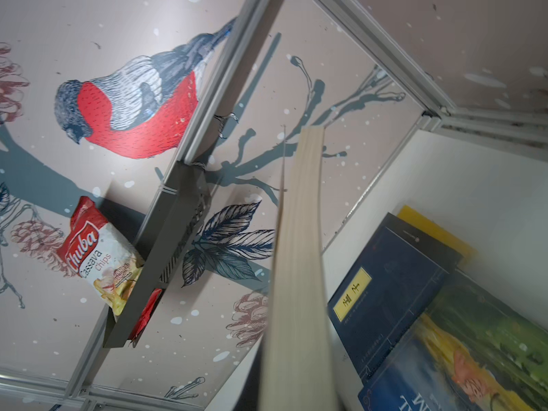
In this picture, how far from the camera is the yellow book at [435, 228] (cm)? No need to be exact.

Around 35 centimetres.

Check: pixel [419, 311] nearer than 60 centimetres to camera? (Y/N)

Y

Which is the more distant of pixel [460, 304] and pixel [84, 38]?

Pixel [84, 38], it's more distant.

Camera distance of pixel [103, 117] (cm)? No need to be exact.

Pixel [103, 117] sits about 50 centimetres away.

